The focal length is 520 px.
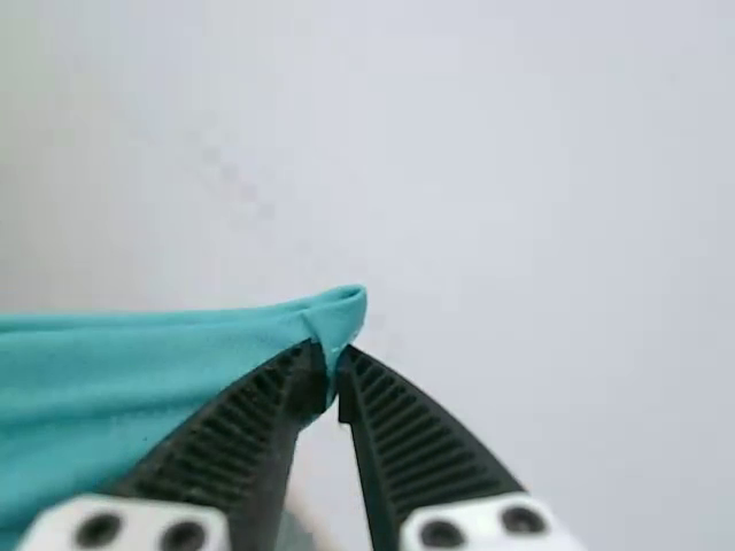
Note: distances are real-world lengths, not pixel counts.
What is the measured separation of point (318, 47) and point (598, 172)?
0.256 meters

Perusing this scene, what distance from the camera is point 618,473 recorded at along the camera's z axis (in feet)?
1.306

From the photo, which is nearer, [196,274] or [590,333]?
[590,333]

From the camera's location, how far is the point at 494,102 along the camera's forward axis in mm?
419

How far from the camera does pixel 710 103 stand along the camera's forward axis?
37.9 centimetres

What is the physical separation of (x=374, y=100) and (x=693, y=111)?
0.790 feet

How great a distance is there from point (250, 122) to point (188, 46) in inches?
3.84

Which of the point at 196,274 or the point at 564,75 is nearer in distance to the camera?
the point at 564,75

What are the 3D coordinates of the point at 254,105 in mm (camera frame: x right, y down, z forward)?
(-96, -148, 474)

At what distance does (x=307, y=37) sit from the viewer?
0.461 m

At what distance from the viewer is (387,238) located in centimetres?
44.3

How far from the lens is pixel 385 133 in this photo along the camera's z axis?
443 mm

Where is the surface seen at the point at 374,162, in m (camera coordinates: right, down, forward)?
(0.012, -0.091, 0.445)

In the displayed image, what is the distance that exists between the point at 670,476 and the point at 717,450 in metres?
0.038

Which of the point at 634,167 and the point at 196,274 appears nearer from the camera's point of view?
the point at 634,167

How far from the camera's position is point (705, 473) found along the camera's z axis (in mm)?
382

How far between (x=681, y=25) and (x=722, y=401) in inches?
10.90

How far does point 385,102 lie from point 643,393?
306 millimetres

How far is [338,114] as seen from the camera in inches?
17.84

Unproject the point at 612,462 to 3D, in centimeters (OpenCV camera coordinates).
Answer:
(19.1, 14.7, 39.8)

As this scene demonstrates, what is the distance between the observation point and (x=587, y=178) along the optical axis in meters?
0.402
